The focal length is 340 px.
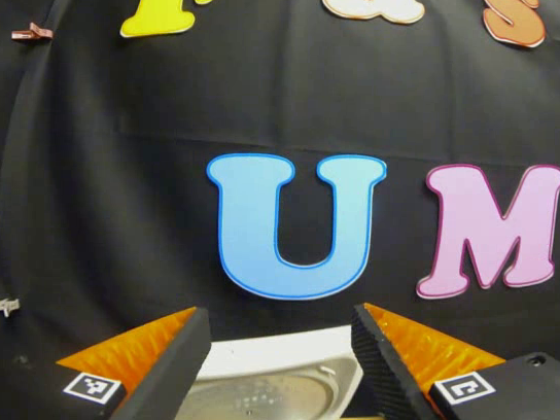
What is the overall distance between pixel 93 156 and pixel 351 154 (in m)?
0.509

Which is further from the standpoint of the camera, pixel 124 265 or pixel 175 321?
pixel 124 265

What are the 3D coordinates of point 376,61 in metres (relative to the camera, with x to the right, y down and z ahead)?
(0.186, -0.313, 0.544)

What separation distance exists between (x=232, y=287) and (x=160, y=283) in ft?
0.470

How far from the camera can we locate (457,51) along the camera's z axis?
1.709 feet

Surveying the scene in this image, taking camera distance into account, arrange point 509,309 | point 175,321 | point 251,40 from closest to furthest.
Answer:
point 175,321, point 509,309, point 251,40

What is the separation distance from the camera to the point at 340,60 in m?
0.552

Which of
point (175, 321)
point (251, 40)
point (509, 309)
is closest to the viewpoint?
point (175, 321)

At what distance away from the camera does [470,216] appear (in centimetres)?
50.0

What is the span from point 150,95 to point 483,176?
2.143 ft

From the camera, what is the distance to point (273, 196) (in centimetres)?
57.2

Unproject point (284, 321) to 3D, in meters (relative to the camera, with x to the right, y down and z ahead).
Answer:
(0.008, 0.226, 0.555)

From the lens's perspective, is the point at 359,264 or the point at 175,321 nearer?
the point at 175,321

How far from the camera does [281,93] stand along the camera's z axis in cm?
56.6

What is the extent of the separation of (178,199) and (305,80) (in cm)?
34.2

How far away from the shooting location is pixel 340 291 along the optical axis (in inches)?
21.30

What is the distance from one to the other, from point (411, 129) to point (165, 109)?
46.5cm

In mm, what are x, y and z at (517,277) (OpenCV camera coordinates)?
(427, 160, 479)

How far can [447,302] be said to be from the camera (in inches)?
19.91

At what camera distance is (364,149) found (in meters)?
0.549

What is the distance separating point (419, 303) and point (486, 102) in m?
0.443

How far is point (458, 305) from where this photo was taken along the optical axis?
0.500 meters
